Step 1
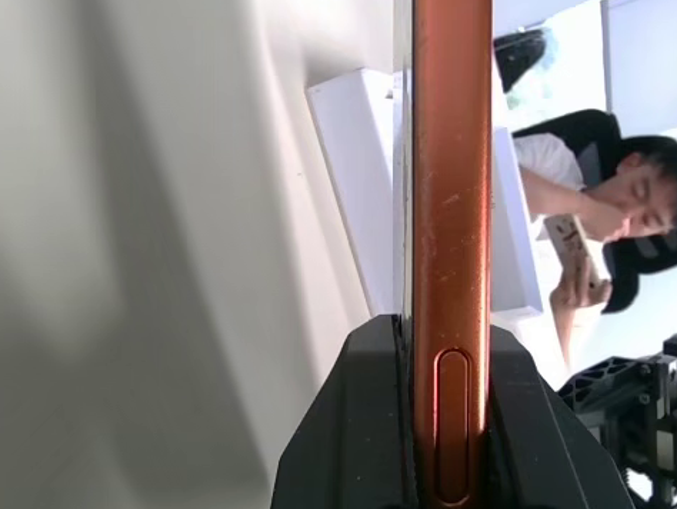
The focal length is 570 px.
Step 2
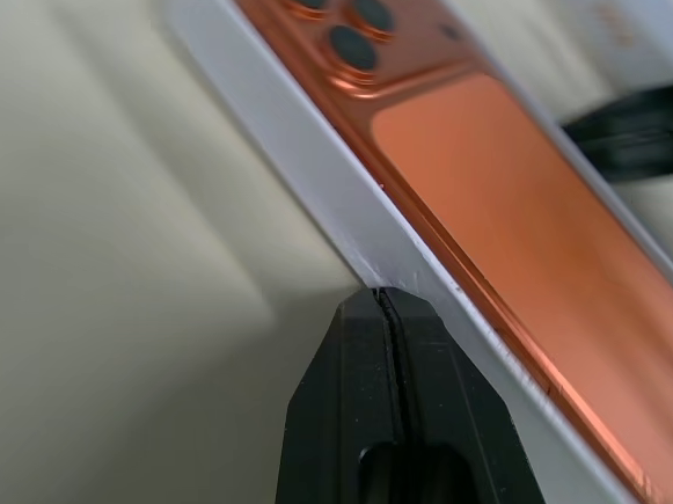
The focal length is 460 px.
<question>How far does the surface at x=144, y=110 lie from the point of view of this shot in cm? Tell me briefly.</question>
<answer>Looks like 10.1 cm.</answer>
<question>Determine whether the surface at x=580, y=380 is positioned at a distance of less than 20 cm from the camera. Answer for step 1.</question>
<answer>Nope</answer>
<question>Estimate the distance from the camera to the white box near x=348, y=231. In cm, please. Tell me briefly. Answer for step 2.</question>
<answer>Around 10.1 cm.</answer>
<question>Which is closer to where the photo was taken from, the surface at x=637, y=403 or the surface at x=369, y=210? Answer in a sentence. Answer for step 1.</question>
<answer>I'd say the surface at x=369, y=210.</answer>
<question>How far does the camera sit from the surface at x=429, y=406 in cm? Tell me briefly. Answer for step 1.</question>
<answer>Depth: 6.3 cm.</answer>
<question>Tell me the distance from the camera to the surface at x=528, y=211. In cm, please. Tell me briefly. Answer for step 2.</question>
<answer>Maybe 10.7 cm.</answer>
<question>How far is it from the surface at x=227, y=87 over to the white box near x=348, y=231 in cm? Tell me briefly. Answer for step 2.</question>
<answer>Roughly 4.3 cm in a straight line.</answer>
